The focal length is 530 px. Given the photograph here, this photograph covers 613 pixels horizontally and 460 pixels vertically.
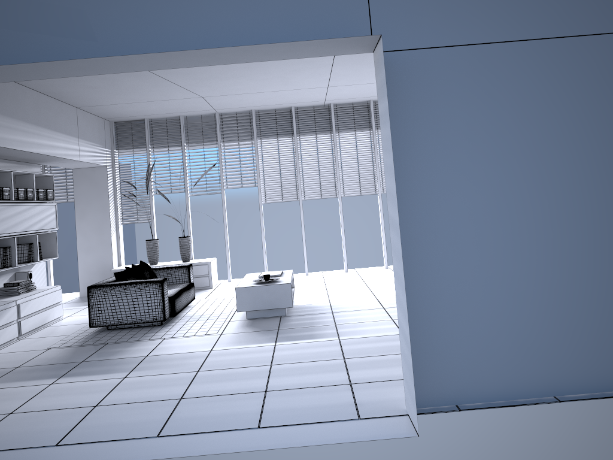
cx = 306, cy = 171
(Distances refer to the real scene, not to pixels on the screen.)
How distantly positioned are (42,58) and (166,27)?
0.81 metres

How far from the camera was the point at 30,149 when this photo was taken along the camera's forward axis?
6.66m

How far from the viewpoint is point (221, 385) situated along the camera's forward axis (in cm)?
395

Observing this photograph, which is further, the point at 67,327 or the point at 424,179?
the point at 67,327

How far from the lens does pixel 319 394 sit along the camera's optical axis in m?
3.60

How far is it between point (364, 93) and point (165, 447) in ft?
22.6

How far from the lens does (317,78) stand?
7.58 meters

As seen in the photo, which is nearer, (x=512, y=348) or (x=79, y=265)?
(x=512, y=348)

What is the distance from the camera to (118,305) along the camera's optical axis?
20.0 ft

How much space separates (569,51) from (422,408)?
2.42m

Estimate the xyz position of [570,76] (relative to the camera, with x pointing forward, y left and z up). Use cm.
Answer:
(335, -168, 60)

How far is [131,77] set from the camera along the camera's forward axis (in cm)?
667

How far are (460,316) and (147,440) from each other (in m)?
2.01

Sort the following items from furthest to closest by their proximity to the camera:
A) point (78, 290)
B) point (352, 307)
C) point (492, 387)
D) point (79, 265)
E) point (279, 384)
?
point (78, 290)
point (79, 265)
point (352, 307)
point (279, 384)
point (492, 387)

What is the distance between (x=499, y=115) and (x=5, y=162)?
6531 millimetres

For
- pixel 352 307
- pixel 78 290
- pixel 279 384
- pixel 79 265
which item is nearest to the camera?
pixel 279 384

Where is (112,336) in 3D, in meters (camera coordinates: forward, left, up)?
(5.84, 2.14, -1.83)

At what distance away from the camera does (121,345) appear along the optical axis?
5415mm

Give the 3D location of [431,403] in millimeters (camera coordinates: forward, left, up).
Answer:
(3228, -764, -1423)

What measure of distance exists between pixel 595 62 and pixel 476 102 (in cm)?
80

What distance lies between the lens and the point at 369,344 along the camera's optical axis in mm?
4701

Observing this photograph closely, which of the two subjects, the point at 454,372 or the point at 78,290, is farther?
the point at 78,290

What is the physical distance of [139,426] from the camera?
3.31m
